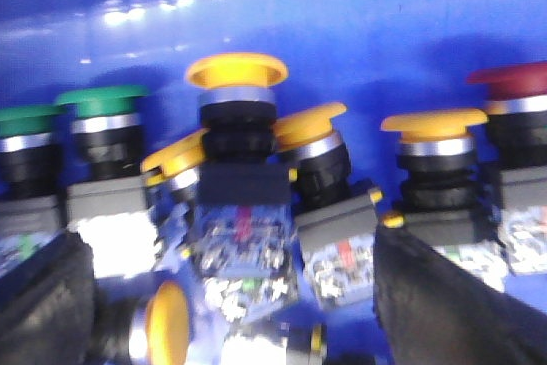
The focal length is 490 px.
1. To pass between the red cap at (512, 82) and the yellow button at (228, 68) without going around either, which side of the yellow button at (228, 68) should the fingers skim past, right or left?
right
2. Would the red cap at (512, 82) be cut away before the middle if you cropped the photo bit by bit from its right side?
yes
